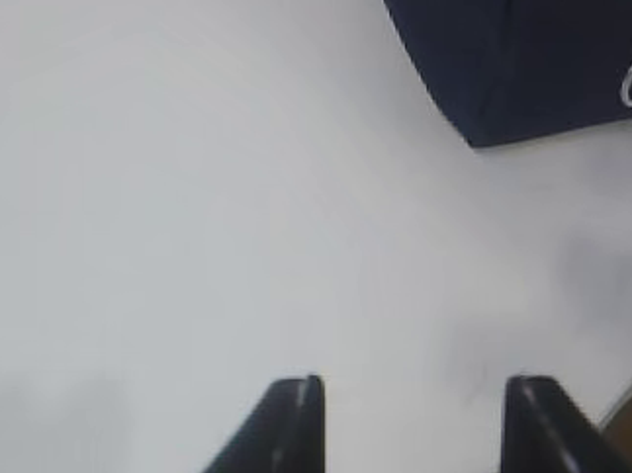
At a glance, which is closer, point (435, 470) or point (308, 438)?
point (308, 438)

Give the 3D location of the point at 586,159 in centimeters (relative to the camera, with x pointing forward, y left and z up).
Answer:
(42.2, -12.1, 3.4)

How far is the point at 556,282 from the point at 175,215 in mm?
165

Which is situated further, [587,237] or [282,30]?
[282,30]

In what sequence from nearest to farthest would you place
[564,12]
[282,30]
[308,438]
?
[308,438] → [564,12] → [282,30]

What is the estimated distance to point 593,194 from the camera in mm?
410

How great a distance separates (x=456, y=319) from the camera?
0.381 metres

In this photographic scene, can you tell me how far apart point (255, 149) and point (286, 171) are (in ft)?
0.065

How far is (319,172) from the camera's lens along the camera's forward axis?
1.409 feet

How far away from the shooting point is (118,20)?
497 millimetres

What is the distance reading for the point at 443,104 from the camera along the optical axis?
1.387ft

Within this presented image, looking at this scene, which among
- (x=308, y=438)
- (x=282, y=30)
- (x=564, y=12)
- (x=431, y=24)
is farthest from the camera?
(x=282, y=30)

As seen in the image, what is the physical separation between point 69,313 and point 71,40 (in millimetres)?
160

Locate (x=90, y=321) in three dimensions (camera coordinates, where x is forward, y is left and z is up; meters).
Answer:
(0.395, 0.089, -0.034)

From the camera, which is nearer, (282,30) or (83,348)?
(83,348)

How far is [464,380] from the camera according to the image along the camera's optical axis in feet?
1.200

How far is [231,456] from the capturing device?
0.097 metres

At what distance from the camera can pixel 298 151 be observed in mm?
438

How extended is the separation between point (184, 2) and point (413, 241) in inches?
7.53

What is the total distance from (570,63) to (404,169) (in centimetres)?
9.3

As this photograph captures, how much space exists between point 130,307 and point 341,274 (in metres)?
0.086

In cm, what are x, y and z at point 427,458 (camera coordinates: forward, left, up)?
(35.0, -4.0, -8.0)

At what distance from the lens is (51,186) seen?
1.433ft
